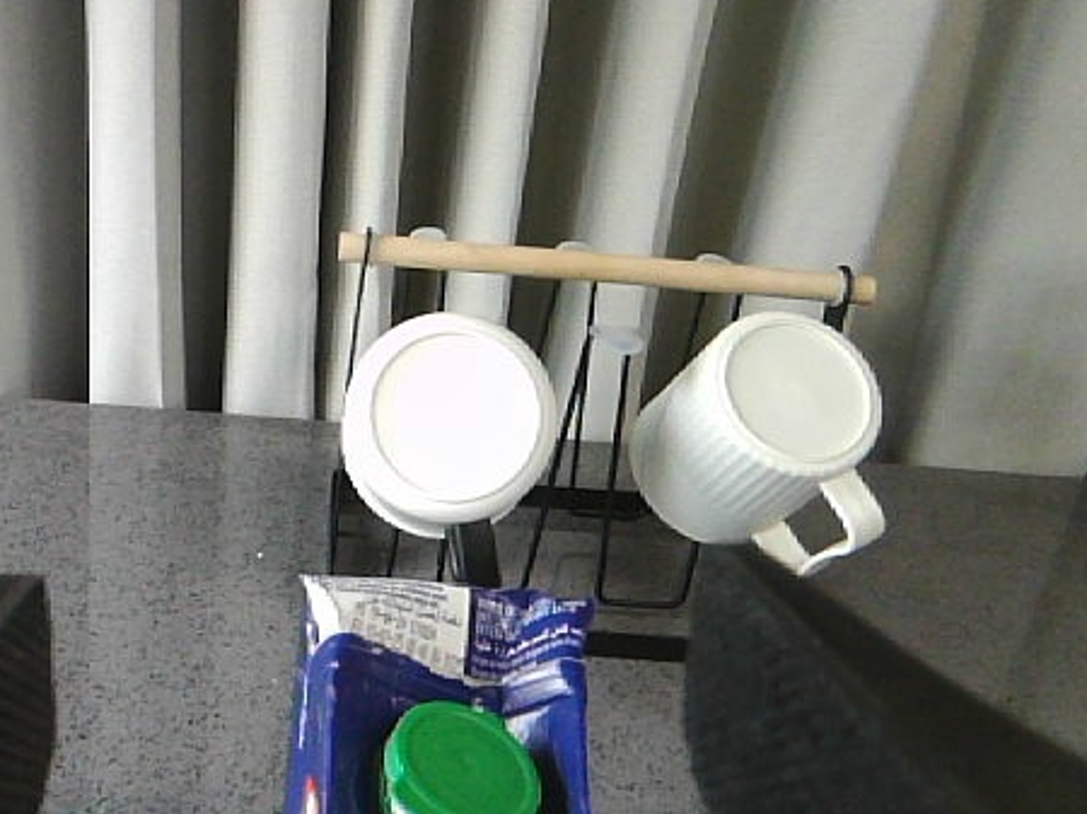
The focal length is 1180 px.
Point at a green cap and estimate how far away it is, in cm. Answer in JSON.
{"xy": [460, 783], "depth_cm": 22.0}
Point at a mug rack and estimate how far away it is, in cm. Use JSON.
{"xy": [593, 503], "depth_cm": 66.2}
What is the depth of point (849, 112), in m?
0.655
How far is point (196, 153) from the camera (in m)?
0.686
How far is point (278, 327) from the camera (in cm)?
70.7
